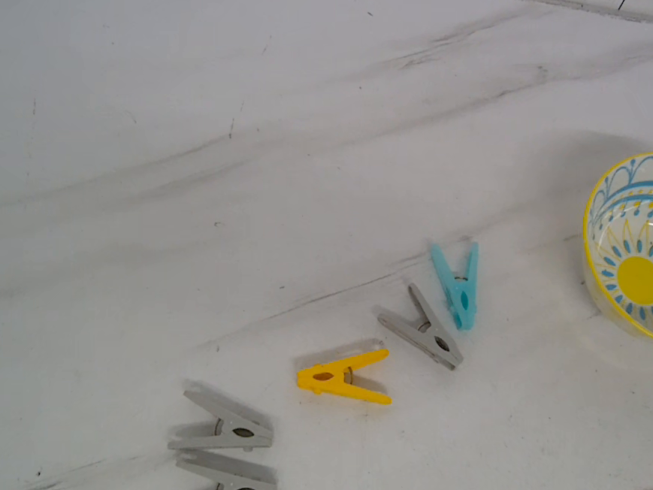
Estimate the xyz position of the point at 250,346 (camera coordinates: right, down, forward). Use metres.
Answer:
(-0.044, 0.059, 0.304)

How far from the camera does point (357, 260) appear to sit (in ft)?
1.082

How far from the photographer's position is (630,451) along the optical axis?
281 millimetres

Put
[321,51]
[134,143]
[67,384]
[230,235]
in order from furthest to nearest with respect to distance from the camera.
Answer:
1. [321,51]
2. [134,143]
3. [230,235]
4. [67,384]

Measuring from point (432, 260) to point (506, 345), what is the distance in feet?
0.225

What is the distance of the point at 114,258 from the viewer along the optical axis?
1.072 feet

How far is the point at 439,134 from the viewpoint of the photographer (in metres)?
0.374

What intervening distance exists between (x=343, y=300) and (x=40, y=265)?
188 millimetres

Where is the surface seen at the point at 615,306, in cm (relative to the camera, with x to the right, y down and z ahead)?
(15.9, 3.2, 26.7)

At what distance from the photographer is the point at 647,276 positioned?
0.323 meters

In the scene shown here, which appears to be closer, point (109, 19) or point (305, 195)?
point (305, 195)

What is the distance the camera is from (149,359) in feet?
0.982

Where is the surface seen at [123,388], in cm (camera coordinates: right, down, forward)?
(-11.6, 7.9, 29.2)

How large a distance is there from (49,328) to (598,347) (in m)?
0.337

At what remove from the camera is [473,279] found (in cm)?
31.7

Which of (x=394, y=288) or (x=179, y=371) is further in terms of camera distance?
(x=394, y=288)

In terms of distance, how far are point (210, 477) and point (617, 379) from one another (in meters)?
0.250

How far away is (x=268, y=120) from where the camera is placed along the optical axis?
375 mm

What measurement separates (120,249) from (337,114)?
0.173 meters

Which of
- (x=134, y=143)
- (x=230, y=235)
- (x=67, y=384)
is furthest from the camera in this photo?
(x=134, y=143)

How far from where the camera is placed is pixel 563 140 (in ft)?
1.230

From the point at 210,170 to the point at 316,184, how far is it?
0.239 feet

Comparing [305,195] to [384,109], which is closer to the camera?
[305,195]
